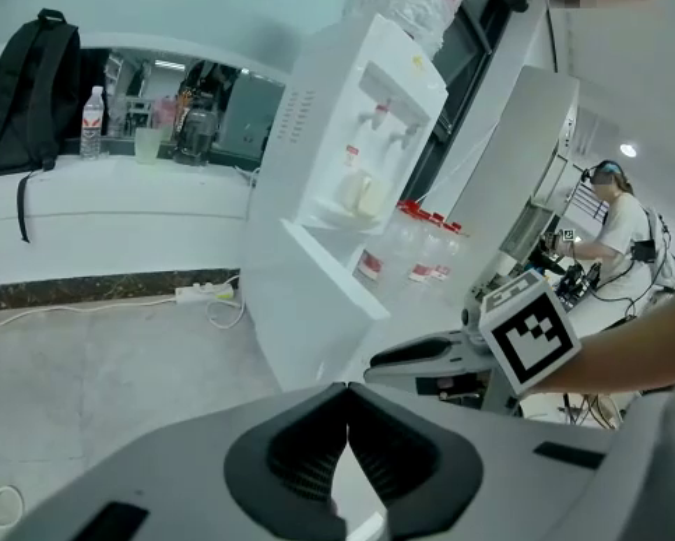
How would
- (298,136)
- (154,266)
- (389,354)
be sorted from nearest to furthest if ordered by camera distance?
(389,354), (298,136), (154,266)

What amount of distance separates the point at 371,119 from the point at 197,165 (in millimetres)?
565

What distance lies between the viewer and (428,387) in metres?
0.17

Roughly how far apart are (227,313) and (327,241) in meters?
0.42

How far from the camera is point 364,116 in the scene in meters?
0.39

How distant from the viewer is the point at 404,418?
0.07 metres

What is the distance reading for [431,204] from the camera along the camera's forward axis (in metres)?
1.50

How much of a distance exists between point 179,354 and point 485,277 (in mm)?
1929

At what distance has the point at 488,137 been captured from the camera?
3.747ft

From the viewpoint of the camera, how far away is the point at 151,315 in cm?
51.9

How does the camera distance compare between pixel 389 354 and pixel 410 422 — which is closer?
pixel 410 422

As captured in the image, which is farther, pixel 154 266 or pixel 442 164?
pixel 442 164

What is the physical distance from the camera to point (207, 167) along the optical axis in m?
0.62

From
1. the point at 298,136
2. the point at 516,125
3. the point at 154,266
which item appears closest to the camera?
the point at 298,136

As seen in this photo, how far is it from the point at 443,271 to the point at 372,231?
0.93 metres

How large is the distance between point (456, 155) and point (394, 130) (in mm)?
1242

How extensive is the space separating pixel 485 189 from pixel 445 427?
162.0cm

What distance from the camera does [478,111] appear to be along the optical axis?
45.49 inches

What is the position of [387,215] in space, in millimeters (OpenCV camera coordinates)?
(145, -159, 595)

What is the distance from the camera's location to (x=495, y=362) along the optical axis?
5.33 inches

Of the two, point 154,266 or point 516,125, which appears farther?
point 516,125

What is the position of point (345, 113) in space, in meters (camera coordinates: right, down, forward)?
(0.014, -0.288, 0.339)

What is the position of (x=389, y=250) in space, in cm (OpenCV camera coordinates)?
(21.4, -8.2, 86.1)
